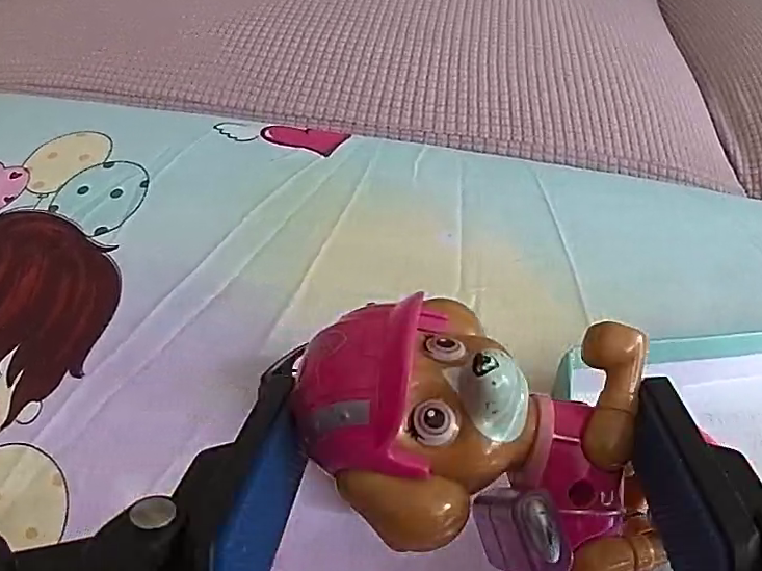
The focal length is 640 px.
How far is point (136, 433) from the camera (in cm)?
21.6
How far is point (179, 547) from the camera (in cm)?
6.7
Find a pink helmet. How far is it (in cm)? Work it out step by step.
Location: (353, 371)
Opposite edges: (357, 469), (375, 304)
Apparent span = √((375 - 357)² + (469 - 304)²) = 166 px
Actual span ≈ 2.7 cm
Distance from the camera = focal length × actual span / apparent span = 640 × 2.7 / 166 = 10.4 cm
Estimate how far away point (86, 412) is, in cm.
21.7
